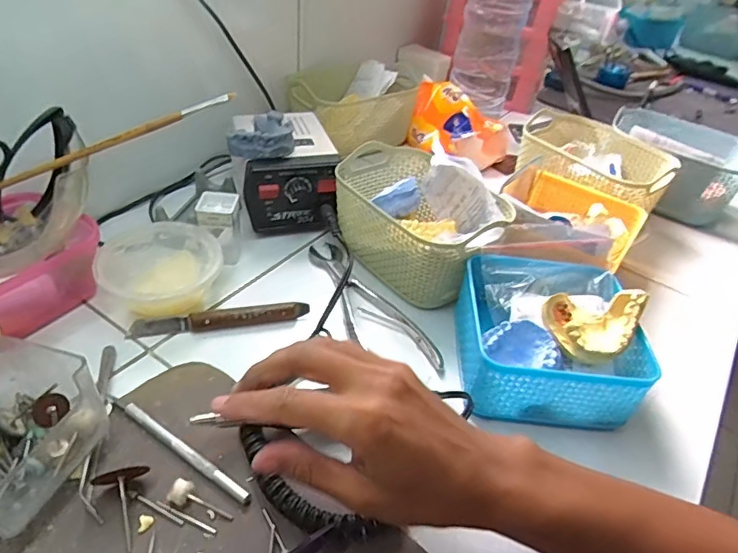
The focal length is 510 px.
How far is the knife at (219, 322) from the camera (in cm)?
44.2
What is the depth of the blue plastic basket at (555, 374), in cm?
41.9
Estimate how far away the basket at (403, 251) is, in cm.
50.7
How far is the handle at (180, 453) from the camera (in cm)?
34.7
